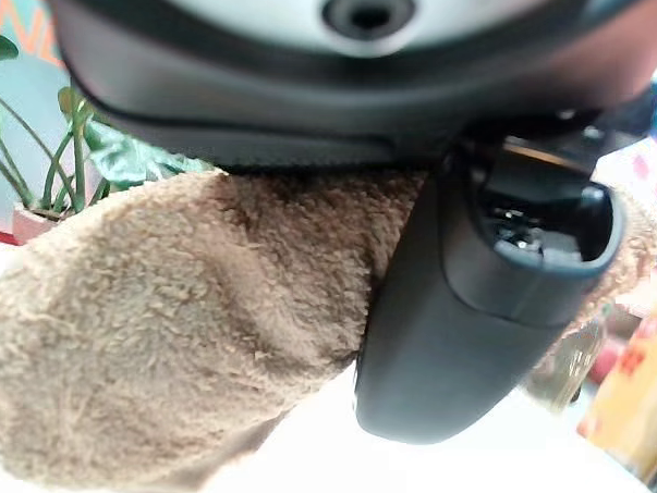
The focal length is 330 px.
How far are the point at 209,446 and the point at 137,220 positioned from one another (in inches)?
2.45

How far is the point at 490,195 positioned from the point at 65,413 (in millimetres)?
109

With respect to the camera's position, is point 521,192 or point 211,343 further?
point 211,343

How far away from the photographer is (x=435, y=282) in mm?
66

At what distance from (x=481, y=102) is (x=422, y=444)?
3.58 inches

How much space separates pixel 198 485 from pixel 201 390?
30mm

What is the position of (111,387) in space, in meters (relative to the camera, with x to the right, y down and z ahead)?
(-0.053, 0.035, 0.084)

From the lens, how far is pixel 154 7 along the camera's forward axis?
4.3 cm

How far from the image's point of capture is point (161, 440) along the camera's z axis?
0.09m

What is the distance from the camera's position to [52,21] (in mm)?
46

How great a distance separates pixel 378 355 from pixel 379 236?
31 mm

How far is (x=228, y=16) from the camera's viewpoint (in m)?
0.04

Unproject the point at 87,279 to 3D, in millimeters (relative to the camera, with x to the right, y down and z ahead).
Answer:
(-59, 8, 86)

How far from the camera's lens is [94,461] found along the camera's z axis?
0.08 m

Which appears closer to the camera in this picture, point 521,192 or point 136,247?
point 521,192

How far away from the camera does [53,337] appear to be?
0.08 m

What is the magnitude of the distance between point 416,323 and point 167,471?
0.252 feet

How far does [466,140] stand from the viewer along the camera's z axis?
0.06 metres

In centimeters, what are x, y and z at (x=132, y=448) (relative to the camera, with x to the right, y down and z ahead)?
(-4.9, 5.1, 8.5)

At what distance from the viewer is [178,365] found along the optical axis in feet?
0.28
